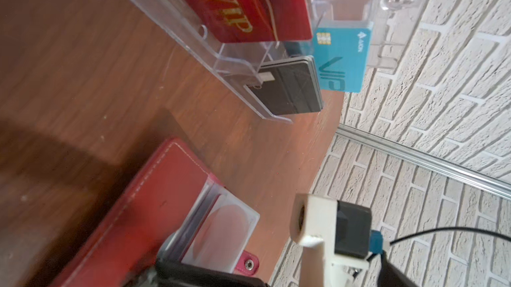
1. Camera stays still; the holder at (x=148, y=209) moves. Right or left to be horizontally centred?
right
2. Relative to the gripper, is the rack at (x=231, y=67) on the right or the left in this photo?
left
3. Which is it in the photo: is the holder at (x=148, y=209) up or down from the rack at (x=231, y=67)?
down
